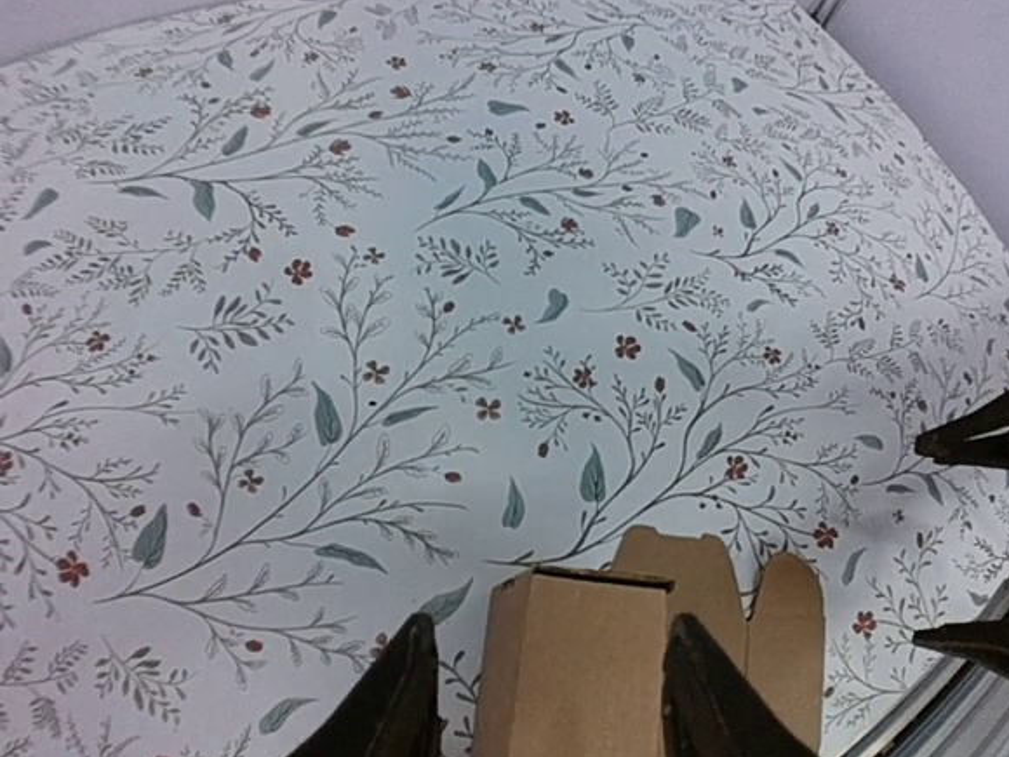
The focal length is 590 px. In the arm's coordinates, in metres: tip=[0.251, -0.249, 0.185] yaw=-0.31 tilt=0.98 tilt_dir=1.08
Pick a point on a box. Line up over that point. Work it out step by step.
Box: pixel (574, 649)
Where the gripper would land: (448, 643)
Gap right in the image: about 0.031 m
Gap up in the image: about -0.002 m
Image right, in the arm's axes = (cos(yaw), sin(yaw)) = (cos(-0.31), sin(-0.31)) = (0.952, -0.305)
Image up, in the arm's axes = (-sin(yaw), cos(yaw)) = (0.305, 0.952)
Move = gap right * image right + gap up * image up = 0.031 * (0.952, -0.305) + (-0.002) * (0.305, 0.952) = (0.029, -0.011) m
Target = tip + move = (0.251, -0.249) + (0.029, -0.011) = (0.280, -0.260) m
Length of the move = sqrt(0.029^2 + (-0.011)^2) = 0.031 m
Already lined up (within 0.02 m)? 0.031 >= 0.02, so no
